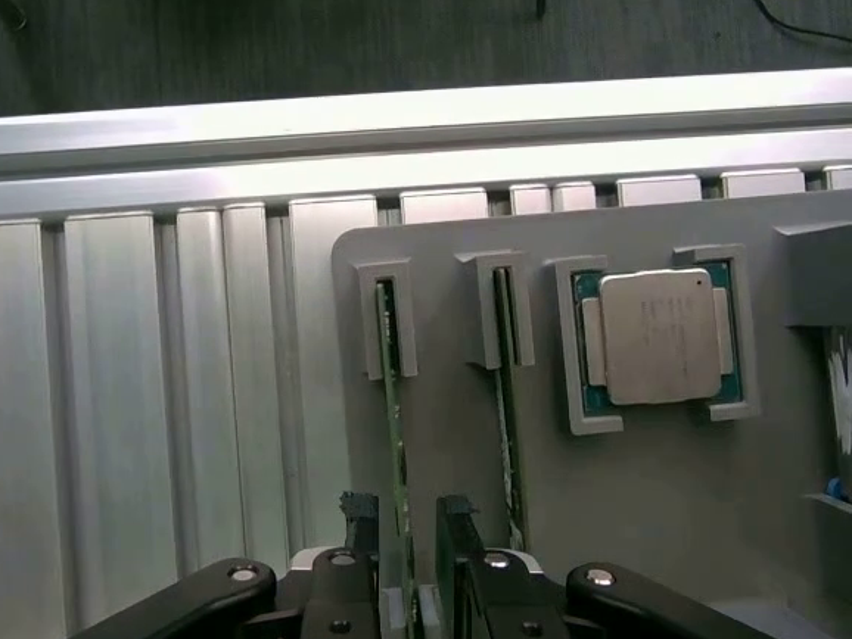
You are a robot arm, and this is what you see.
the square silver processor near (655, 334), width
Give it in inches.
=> Just about 1.5 in.
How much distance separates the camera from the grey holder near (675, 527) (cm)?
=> I'd say 20.0 cm.
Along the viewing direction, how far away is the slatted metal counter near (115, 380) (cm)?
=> 20.2 cm.
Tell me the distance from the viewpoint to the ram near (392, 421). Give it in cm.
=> Close to 17.6 cm.
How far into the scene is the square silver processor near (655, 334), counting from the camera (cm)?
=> About 18.8 cm.
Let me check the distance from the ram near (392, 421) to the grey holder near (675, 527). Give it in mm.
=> I'd say 111 mm.
